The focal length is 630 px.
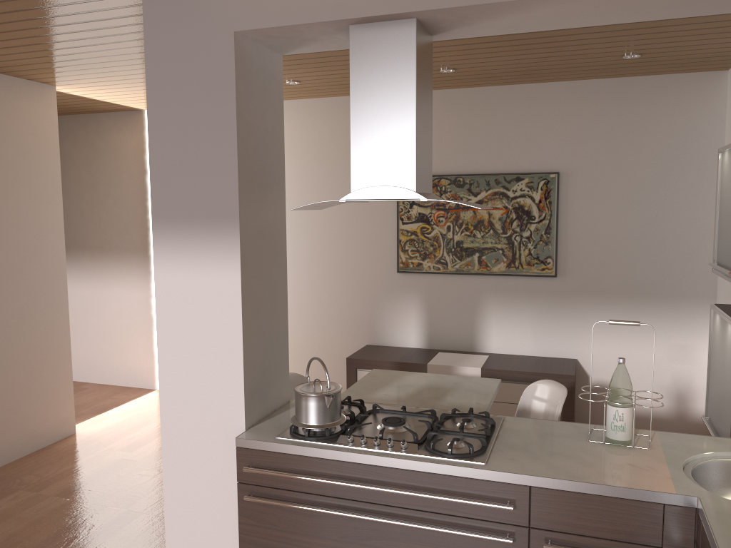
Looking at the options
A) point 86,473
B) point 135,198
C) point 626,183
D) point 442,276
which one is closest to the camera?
point 86,473

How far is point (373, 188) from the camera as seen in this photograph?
2.29m

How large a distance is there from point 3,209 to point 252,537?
3.17 m

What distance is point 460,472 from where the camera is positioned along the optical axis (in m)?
2.14

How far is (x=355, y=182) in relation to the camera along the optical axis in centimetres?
232

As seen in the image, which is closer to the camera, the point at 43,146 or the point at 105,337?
the point at 43,146

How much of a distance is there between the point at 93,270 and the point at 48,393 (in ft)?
6.08

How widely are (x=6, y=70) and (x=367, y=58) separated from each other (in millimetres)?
3160

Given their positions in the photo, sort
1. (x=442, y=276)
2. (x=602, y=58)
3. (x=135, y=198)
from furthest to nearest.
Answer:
(x=135, y=198), (x=442, y=276), (x=602, y=58)

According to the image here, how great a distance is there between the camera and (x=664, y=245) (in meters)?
4.61

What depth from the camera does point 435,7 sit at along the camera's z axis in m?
2.09

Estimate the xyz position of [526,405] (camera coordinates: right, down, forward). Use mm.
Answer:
(891, 729, 3505)

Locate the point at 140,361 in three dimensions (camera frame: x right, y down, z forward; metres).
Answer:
(-2.23, 0.87, 6.27)

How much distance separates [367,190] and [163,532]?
7.83ft

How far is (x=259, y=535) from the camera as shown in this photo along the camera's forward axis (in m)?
2.43

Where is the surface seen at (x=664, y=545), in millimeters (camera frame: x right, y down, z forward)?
(921, 838, 1953)

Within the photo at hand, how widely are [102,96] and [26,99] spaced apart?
78 cm

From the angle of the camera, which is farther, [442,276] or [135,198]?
[135,198]

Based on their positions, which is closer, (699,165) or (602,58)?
(602,58)

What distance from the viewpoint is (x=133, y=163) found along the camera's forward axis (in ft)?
19.9

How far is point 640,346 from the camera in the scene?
474 cm

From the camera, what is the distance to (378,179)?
2.29 m

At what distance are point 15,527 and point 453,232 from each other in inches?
140
